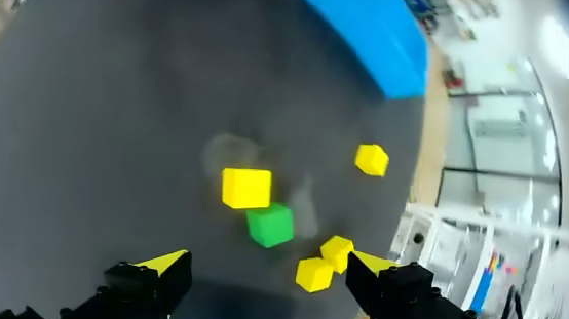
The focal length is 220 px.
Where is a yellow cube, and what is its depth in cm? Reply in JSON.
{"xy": [247, 188], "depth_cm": 16.0}
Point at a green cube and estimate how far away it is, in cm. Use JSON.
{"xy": [269, 225], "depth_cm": 17.2}
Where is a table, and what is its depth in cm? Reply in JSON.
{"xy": [116, 123], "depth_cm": 13.0}
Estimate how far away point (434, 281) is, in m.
0.96
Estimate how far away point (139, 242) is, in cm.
14.5
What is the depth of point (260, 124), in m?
0.19
